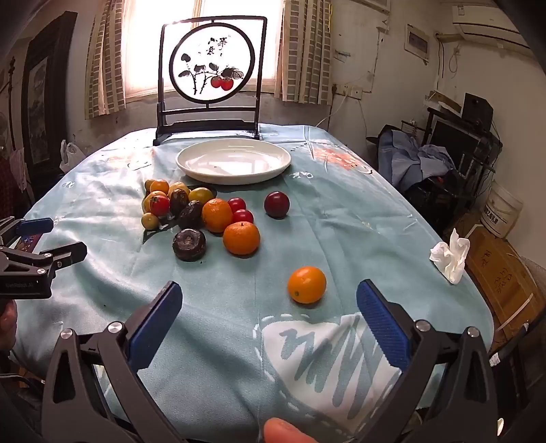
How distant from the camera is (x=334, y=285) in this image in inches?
8.60

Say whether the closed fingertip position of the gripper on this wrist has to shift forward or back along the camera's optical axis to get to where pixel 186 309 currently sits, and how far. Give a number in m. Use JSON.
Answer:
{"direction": "forward", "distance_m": 0.032}

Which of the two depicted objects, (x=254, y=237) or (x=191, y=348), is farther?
(x=254, y=237)

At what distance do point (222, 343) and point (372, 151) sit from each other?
159.5 centimetres

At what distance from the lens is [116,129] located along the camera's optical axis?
1.08 meters

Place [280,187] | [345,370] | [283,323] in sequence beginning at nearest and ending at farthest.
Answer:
[345,370] < [283,323] < [280,187]

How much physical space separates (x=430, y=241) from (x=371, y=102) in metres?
1.30

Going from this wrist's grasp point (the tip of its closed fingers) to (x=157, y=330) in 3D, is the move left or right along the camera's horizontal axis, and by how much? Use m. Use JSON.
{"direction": "left", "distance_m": 0.051}

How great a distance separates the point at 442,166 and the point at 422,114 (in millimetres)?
735

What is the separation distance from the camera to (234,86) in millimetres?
566

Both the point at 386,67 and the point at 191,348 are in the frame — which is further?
the point at 386,67

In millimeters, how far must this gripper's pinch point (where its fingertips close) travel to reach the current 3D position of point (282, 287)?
91

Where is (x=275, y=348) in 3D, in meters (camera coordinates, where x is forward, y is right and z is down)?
(0.137, 0.004, 0.095)

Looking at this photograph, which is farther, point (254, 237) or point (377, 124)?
point (377, 124)

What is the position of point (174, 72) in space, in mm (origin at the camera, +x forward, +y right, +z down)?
(533, -333, -518)

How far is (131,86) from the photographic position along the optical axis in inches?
37.46

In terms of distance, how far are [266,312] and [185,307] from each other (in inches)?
3.14

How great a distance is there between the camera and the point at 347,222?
0.30 metres

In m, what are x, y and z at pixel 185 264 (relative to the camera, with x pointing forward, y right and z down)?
(0.230, -0.100, 0.050)

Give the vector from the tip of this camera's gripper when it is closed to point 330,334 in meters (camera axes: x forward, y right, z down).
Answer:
(0.028, 0.051, 0.060)

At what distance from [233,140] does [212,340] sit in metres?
0.51

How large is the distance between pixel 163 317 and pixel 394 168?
117.4 cm

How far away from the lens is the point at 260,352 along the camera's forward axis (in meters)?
0.13

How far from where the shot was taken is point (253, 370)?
0.12 m

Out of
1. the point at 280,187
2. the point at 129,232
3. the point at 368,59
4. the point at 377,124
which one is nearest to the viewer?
the point at 129,232

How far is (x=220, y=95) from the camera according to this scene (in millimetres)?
586

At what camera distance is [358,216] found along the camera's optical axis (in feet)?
1.08
